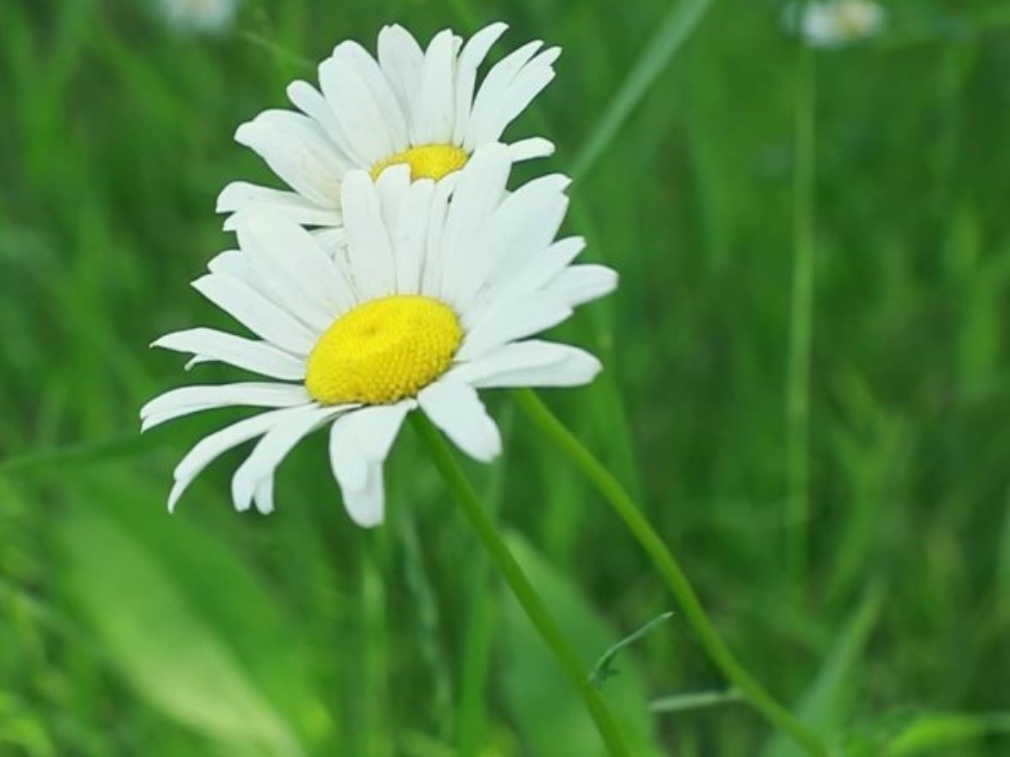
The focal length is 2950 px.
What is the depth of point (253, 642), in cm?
46.5
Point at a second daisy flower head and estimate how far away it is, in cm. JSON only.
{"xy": [387, 121], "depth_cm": 32.7}
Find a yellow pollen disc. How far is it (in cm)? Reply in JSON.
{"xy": [383, 351], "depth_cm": 29.5}
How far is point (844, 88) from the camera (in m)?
0.582
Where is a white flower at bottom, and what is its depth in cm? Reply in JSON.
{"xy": [385, 326], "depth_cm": 30.0}
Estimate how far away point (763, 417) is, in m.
0.505
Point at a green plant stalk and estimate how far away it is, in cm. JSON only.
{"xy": [800, 329], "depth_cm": 42.9}
